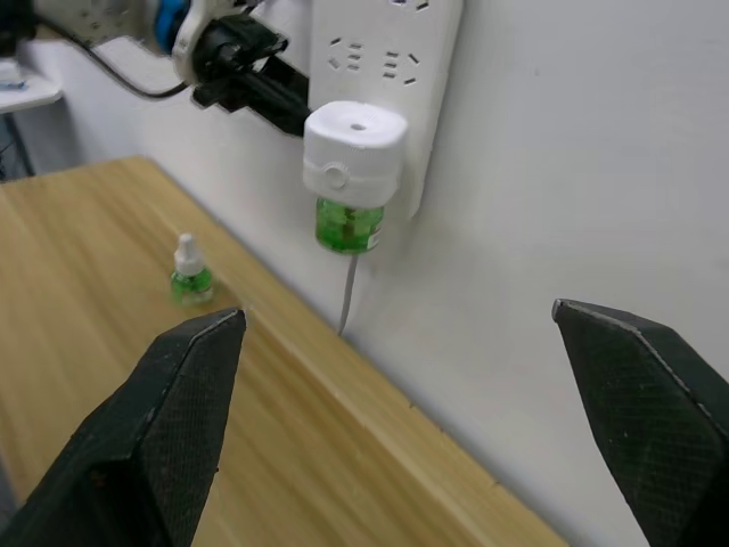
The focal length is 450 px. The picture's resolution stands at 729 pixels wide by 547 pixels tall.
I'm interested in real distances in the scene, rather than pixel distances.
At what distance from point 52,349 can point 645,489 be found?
513 millimetres

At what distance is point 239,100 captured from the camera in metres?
0.28

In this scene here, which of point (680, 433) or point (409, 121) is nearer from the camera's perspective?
point (680, 433)

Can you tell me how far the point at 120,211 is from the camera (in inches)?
23.88

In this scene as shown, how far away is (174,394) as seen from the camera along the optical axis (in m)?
0.07

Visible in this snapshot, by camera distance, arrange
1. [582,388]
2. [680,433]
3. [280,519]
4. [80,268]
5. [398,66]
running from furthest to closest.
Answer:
[80,268] → [280,519] → [398,66] → [582,388] → [680,433]

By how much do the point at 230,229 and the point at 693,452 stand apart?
1.911ft

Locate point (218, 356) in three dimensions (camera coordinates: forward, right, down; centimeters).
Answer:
(8.5, -2.8, 1.7)

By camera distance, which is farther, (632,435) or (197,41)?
(197,41)

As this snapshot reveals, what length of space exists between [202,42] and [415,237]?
0.667ft

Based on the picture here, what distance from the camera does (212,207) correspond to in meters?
0.61

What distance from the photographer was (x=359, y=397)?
1.438 feet

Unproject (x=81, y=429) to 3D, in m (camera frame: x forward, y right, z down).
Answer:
(0.062, -0.040, 0.022)

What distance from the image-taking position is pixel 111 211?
1.983 ft

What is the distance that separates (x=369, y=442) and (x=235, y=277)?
251 millimetres

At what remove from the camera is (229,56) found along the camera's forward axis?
0.26m

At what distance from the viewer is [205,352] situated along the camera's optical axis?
0.08m

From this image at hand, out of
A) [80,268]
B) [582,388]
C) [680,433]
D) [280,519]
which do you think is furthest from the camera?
[80,268]

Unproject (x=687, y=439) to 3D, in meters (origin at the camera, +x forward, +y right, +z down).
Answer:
(0.062, 0.046, 0.024)

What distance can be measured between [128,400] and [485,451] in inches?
16.76

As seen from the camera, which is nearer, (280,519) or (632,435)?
(632,435)

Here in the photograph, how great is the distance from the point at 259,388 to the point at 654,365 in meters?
0.41

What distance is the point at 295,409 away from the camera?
16.66 inches
